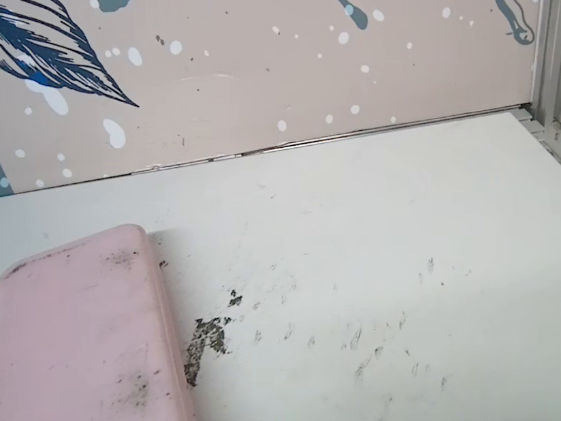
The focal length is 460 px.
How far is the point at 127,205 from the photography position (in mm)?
433

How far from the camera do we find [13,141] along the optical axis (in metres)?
0.516

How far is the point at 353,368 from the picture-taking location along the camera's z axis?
0.797 ft

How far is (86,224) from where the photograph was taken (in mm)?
421

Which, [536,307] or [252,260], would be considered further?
[252,260]

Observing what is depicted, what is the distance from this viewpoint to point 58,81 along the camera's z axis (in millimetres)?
489

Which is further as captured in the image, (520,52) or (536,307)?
(520,52)

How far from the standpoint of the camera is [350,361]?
24.7cm

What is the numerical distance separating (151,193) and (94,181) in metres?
0.113

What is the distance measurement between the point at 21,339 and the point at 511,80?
0.468 m

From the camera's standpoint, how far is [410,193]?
0.357 meters

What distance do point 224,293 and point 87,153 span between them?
273 mm

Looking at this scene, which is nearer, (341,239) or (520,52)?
(341,239)

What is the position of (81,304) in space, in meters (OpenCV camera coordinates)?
(-0.107, 0.050, 0.290)

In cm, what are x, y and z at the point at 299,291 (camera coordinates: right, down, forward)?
(1.5, 5.0, 30.0)

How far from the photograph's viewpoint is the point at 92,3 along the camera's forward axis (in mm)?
455

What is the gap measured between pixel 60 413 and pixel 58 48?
1.129 feet

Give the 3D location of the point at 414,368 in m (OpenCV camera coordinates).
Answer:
(0.072, 0.079, 0.232)

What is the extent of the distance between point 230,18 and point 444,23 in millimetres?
206

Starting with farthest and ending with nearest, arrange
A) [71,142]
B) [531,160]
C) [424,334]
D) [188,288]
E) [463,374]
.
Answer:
[71,142] → [531,160] → [188,288] → [424,334] → [463,374]

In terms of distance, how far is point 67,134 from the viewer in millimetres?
511

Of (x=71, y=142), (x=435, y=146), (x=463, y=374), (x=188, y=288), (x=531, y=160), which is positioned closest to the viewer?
(x=463, y=374)

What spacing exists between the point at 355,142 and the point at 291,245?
0.497 feet
